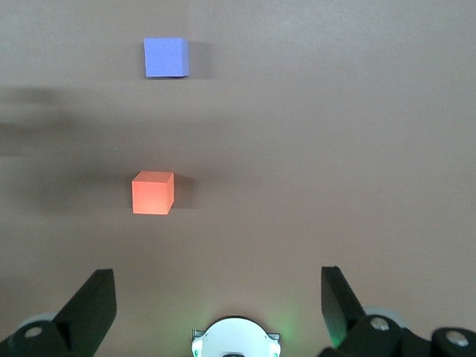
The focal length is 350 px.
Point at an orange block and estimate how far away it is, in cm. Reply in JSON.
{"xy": [153, 187], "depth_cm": 61.4}
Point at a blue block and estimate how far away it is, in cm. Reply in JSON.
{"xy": [165, 54], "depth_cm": 56.2}
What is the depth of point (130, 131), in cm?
65.0
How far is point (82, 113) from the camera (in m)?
0.645
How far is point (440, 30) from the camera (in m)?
0.589
